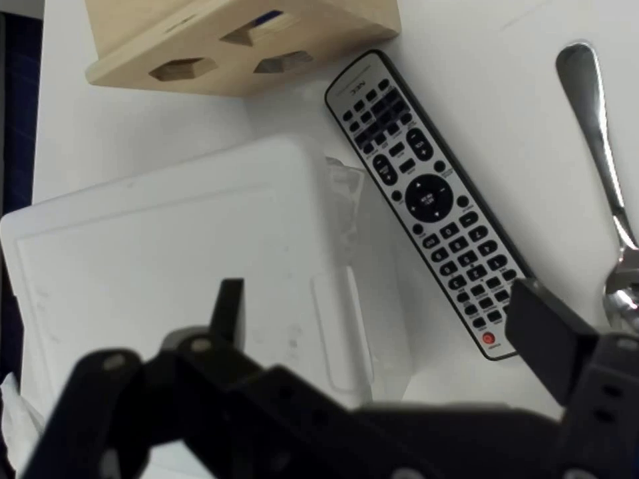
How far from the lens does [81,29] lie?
1.546 feet

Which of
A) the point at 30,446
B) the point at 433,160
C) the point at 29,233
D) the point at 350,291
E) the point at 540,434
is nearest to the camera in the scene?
the point at 540,434

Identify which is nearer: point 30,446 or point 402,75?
point 402,75

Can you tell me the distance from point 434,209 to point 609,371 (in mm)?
215

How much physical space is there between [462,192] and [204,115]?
22.7cm

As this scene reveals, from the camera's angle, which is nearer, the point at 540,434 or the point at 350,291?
the point at 540,434

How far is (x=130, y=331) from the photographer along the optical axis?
1.038 ft

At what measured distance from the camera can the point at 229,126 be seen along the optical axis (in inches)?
15.69

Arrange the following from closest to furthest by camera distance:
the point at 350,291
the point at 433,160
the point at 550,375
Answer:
1. the point at 550,375
2. the point at 350,291
3. the point at 433,160

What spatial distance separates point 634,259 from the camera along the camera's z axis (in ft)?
0.89

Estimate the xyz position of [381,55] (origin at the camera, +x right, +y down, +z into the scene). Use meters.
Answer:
(0.039, -0.117, 0.315)

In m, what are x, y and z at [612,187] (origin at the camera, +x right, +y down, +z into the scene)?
(0.155, -0.028, 0.273)

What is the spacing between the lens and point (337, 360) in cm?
23.1

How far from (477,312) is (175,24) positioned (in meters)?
0.24

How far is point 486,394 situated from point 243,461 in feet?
0.87

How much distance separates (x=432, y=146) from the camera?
307mm

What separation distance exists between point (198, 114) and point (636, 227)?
322 millimetres

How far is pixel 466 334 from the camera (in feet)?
1.07

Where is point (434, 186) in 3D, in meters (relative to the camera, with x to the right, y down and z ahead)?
(0.071, -0.033, 0.310)

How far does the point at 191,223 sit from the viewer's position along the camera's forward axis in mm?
269

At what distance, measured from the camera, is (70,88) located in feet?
1.63

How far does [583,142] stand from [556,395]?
0.613 ft

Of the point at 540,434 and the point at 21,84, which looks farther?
the point at 21,84
